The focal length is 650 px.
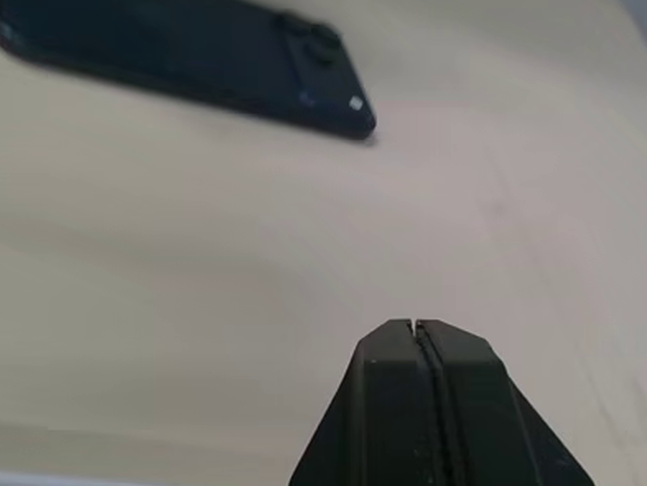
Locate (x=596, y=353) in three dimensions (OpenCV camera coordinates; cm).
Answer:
(12.9, 5.2, 29.6)

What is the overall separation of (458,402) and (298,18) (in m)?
0.293

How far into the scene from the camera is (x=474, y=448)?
0.063 metres

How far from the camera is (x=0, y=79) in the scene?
0.231m

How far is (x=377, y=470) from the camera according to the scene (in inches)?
2.41

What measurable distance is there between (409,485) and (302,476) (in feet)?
0.039

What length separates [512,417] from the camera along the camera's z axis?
0.067 metres

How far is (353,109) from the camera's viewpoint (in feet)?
1.013

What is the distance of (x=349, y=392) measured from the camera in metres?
0.072

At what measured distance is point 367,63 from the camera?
36.5 centimetres

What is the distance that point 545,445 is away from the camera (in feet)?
0.214

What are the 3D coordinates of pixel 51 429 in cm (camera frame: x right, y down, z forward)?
(-6.7, 4.6, 15.8)

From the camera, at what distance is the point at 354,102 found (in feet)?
1.028

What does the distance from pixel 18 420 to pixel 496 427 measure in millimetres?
132

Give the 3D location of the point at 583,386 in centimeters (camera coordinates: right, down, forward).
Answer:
(11.5, 6.3, 27.7)
